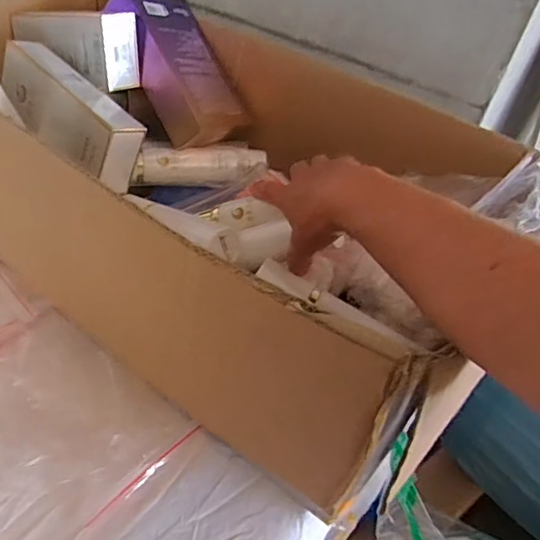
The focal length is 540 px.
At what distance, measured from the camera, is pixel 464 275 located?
322 millimetres

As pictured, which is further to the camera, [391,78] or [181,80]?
[391,78]

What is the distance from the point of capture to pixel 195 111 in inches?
24.26

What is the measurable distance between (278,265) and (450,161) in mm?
241

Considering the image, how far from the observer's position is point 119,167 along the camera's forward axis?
1.853 feet

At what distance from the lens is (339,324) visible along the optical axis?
0.32 meters

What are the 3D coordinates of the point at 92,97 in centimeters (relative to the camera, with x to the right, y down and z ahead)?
(-20.0, -19.2, 58.3)

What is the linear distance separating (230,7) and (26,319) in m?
0.63

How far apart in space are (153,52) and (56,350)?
35.9 centimetres

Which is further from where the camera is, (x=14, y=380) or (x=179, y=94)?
(x=179, y=94)

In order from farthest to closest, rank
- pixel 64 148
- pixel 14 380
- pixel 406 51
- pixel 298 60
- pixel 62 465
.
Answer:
pixel 406 51
pixel 298 60
pixel 64 148
pixel 14 380
pixel 62 465

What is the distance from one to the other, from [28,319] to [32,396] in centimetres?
9.2

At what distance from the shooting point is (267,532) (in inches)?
17.43

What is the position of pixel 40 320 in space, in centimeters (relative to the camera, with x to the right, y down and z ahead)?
(-23.1, 5.1, 51.0)

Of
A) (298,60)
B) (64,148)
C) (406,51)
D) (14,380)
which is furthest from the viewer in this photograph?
(406,51)

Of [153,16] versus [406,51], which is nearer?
[153,16]

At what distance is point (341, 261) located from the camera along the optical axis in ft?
1.74

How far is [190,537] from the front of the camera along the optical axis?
419 millimetres

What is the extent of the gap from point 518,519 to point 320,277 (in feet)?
2.20

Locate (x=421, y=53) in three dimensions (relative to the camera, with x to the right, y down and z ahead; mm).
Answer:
(198, -291, 770)

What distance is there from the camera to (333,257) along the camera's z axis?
1.764ft

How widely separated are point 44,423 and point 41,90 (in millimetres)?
365

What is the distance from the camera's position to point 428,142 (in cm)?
61.8
